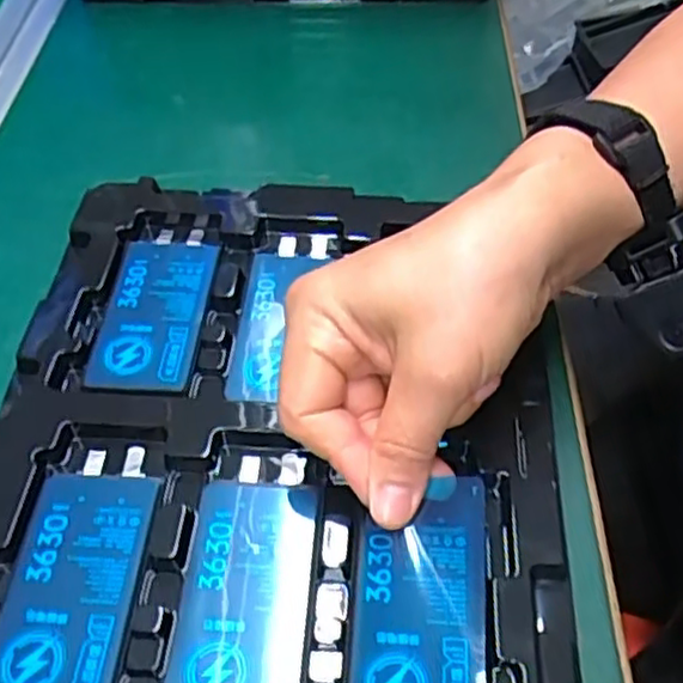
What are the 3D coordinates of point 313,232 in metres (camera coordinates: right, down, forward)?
(-0.013, -0.053, 0.376)

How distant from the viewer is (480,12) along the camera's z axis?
20.39 inches

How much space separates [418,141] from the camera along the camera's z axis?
1.410ft

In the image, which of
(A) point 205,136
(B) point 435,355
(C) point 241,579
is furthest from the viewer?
(A) point 205,136

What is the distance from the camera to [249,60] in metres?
0.496

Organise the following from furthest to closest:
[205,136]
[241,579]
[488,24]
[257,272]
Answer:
[488,24] > [205,136] > [257,272] > [241,579]

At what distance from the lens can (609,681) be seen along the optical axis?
0.250m

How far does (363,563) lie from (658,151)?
0.608 ft

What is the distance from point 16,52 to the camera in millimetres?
502

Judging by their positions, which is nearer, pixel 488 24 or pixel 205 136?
pixel 205 136

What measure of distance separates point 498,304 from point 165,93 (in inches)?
11.86

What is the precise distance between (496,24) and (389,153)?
150mm

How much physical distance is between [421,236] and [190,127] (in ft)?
0.758

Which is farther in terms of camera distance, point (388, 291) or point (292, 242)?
point (292, 242)

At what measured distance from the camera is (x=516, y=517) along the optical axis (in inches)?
10.86

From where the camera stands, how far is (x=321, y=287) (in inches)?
10.27

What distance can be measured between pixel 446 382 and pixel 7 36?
1.399 feet

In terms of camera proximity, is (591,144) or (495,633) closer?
(495,633)

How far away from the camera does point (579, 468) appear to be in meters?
0.303

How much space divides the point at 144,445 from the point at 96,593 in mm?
60

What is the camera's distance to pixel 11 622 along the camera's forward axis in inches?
10.27

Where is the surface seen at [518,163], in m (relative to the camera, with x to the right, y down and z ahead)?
(0.063, -0.063, 0.274)

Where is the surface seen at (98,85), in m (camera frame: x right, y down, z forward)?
(-0.146, -0.155, 0.471)
